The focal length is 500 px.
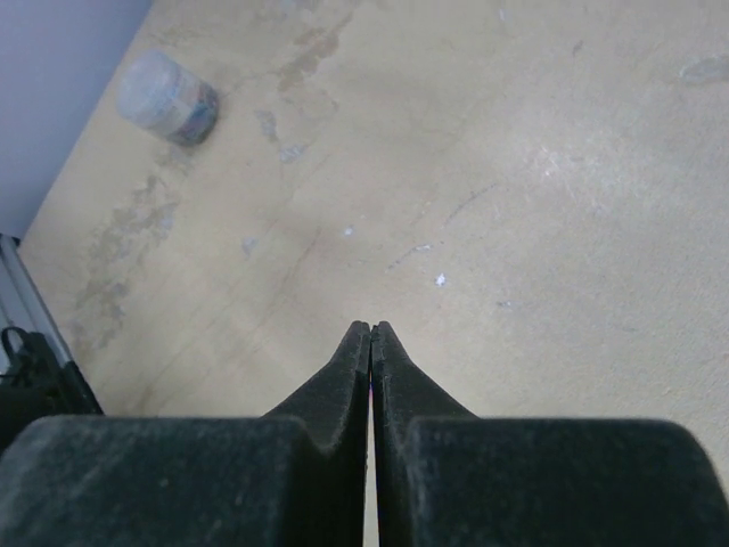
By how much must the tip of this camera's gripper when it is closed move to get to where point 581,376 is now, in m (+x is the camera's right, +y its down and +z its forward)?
(0.090, 0.026, 0.056)

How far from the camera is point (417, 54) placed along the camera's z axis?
1.002 feet

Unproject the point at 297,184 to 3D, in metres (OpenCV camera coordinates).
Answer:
(-0.045, -0.060, 0.334)

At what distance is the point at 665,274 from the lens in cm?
19.8

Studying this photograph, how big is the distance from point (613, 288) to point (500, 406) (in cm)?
7.1

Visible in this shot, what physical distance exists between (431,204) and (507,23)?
0.11 meters

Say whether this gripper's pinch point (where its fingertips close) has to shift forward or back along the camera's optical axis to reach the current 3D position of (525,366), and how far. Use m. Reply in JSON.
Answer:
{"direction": "forward", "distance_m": 0.070}

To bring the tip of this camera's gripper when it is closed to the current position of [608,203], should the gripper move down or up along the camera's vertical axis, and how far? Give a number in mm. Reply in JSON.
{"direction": "up", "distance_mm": 49}

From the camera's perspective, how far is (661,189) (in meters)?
0.21

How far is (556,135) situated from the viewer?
24.1 cm

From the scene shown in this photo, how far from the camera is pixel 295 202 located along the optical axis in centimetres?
33.1

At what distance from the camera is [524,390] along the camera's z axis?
21.7cm

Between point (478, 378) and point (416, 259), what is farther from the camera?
point (416, 259)

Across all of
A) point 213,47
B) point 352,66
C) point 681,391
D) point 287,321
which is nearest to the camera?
point 681,391

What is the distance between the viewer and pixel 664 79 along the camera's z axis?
218mm

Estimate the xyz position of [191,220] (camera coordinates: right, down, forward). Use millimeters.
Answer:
(-135, -41, 390)

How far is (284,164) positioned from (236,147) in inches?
2.35

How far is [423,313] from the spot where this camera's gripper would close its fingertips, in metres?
0.11

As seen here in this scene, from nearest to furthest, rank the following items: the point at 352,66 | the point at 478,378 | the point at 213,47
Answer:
the point at 478,378 → the point at 352,66 → the point at 213,47

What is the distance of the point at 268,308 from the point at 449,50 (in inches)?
7.56

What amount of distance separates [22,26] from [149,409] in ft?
1.38

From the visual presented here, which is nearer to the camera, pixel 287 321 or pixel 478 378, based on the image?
pixel 478 378

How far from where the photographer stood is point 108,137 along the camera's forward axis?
0.51 metres

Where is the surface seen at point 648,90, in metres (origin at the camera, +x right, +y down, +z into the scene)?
(0.129, -0.083, 0.221)

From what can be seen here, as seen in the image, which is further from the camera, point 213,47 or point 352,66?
point 213,47

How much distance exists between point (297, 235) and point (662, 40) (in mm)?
220

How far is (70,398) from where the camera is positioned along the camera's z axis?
406 mm
